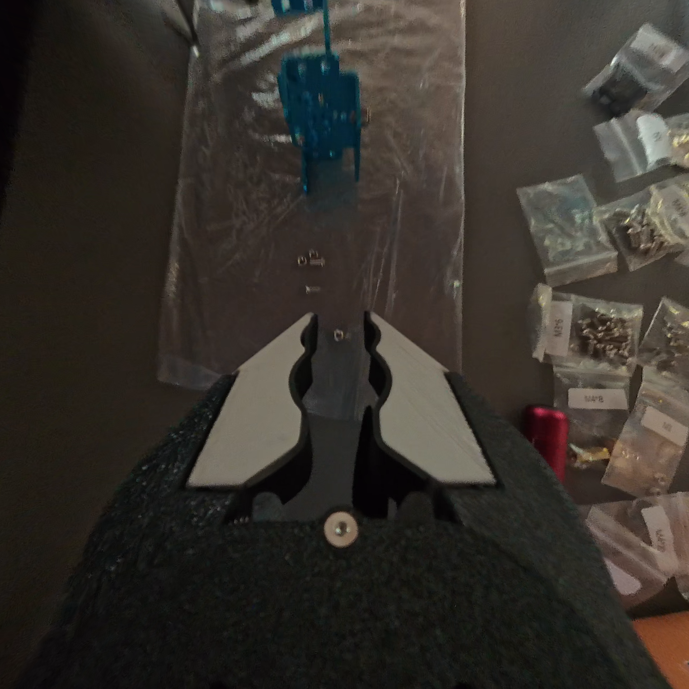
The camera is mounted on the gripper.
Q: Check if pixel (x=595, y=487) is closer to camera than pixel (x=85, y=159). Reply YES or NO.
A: YES
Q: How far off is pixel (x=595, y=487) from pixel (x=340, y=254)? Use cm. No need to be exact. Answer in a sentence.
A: That's roughly 18 cm.
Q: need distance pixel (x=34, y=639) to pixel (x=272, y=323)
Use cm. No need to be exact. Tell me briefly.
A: 21 cm or so.
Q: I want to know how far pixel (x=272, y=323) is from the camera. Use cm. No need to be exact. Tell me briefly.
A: About 17 cm from the camera.
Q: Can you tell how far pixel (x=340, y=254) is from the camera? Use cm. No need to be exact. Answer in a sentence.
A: It's roughly 17 cm from the lens.
